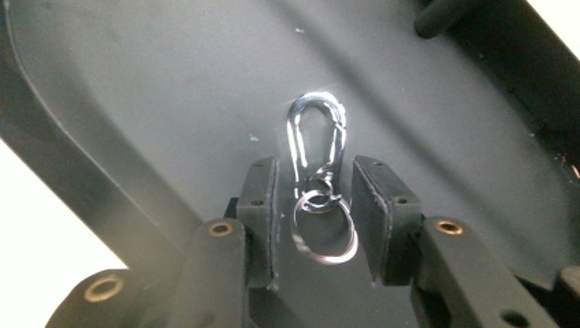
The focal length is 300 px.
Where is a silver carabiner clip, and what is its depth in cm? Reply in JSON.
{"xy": [320, 100], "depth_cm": 12.3}
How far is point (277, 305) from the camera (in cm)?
13.0
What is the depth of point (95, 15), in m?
0.121
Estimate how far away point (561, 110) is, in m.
0.112
